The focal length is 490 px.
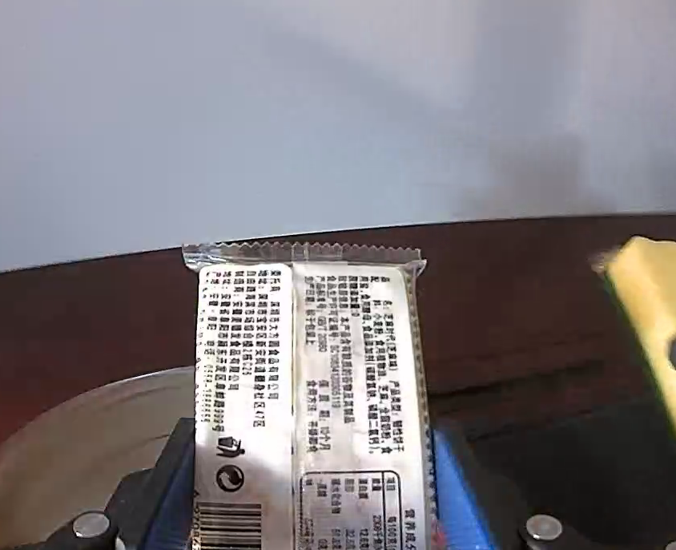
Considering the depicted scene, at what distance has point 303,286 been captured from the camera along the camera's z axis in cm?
13.2

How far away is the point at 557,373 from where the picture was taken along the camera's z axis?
0.374 meters

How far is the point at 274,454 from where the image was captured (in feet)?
0.350

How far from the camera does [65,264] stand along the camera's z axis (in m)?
0.462

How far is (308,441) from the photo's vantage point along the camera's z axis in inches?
4.29

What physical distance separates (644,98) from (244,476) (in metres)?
0.609

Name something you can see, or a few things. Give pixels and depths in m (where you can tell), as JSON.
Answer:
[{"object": "metal bowl", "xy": [54, 456]}, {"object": "cracker packet", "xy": [310, 448], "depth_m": 0.108}]

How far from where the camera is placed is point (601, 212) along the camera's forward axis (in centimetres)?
58.9

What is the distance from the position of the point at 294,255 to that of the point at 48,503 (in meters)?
0.223

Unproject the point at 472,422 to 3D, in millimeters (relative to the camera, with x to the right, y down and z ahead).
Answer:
(98, 104, 337)

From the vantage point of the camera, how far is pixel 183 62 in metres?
0.383

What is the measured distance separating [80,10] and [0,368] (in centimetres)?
31.1

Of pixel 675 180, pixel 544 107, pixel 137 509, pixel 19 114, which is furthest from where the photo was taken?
pixel 675 180

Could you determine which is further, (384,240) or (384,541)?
(384,240)

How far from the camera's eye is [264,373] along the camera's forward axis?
117 millimetres

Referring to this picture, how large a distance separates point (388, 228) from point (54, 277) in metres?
0.354

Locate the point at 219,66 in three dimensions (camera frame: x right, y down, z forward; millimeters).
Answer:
(-100, -180, 393)

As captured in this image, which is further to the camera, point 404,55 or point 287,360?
point 404,55
